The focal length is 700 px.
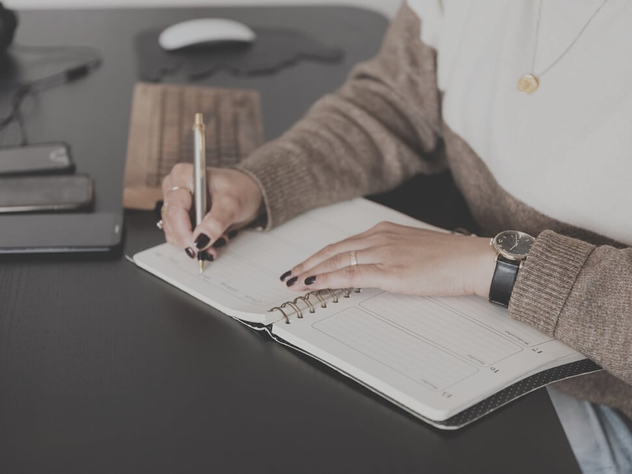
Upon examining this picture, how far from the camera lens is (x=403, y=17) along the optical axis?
1.03m

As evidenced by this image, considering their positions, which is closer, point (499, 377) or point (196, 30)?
point (499, 377)

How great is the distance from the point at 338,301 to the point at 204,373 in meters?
0.16

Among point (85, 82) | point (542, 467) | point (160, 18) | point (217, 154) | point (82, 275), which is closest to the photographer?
point (542, 467)

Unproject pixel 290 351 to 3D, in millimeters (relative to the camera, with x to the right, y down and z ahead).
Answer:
(-24, 108, 665)

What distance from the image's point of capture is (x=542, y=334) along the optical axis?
0.69m

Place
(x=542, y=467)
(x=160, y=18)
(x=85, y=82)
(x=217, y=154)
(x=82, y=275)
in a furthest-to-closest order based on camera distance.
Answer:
1. (x=160, y=18)
2. (x=85, y=82)
3. (x=217, y=154)
4. (x=82, y=275)
5. (x=542, y=467)

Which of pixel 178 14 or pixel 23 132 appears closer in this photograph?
pixel 23 132

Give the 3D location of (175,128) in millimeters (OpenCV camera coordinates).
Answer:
(-212, -163, 1058)

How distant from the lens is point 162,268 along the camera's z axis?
77 centimetres

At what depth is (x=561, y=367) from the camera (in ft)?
2.17

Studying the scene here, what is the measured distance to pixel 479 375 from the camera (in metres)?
0.62

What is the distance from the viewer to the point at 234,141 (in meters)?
1.04

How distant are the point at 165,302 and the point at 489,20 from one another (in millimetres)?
540

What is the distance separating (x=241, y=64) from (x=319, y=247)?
25.0 inches

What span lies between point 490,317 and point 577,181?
0.22 metres

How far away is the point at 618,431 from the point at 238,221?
54cm

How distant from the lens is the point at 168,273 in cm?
76

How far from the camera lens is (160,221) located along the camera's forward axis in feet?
2.80

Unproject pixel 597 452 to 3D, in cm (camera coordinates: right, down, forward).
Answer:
(34, 26, 86)

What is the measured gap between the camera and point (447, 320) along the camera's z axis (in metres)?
0.69

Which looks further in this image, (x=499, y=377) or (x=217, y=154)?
(x=217, y=154)

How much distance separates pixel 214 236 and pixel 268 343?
16cm
